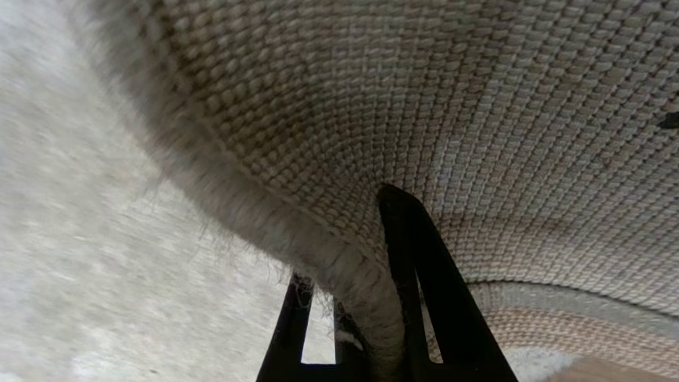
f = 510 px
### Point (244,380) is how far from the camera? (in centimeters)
Maybe 33.8 centimeters.

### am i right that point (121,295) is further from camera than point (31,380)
No.

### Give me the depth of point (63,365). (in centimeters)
I'd estimate 31.4 centimeters.

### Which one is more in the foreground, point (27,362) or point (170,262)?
Point (170,262) sits closer.

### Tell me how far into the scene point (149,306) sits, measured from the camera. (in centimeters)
27.9 centimeters.

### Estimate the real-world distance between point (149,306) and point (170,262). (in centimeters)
4.2 centimeters or so.

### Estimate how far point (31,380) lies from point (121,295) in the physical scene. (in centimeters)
They're about 12.2 centimeters apart.

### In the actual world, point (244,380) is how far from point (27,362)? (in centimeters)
Estimated: 13.8 centimeters.

